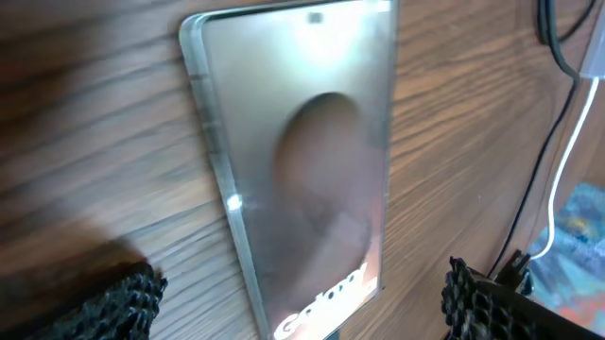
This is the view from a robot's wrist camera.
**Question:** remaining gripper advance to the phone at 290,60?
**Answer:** About 27 millimetres along the axis.

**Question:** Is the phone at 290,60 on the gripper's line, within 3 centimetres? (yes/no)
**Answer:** No

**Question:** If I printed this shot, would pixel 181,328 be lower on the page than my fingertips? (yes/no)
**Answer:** Yes.

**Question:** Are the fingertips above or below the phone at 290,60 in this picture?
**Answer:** The fingertips appear below the phone at 290,60 in the picture.

